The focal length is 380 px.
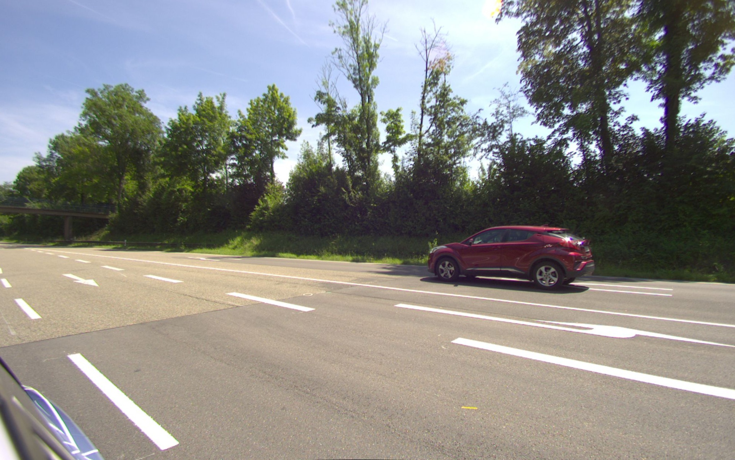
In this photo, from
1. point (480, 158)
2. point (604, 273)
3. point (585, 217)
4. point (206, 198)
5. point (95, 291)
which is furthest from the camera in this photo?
point (206, 198)

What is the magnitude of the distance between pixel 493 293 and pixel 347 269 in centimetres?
737

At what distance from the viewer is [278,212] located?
1280 inches

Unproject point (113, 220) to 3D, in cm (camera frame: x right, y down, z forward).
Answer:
(-3521, -111, 5426)

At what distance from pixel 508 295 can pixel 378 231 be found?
651 inches

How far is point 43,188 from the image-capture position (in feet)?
250

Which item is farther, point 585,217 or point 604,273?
point 585,217

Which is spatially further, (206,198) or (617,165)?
(206,198)

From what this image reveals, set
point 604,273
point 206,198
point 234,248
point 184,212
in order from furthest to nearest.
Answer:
1. point 184,212
2. point 206,198
3. point 234,248
4. point 604,273

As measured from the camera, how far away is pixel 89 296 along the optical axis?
8986mm

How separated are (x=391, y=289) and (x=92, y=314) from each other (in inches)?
245

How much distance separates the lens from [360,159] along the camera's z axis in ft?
90.9

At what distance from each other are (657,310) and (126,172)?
5901 cm

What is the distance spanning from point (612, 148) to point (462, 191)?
7365 mm

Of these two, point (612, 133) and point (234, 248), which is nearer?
point (612, 133)

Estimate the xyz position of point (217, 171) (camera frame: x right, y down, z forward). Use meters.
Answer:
(-15.66, -6.05, 41.45)

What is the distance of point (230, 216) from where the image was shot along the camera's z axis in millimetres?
37739

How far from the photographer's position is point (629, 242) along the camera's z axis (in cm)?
811

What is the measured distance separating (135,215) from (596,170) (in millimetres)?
53576

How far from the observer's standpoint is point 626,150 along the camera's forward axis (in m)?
17.3

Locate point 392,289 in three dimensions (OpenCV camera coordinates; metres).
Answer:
(0.73, 1.44, 9.23)

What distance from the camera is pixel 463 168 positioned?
2318 centimetres

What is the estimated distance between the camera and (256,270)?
14.8m
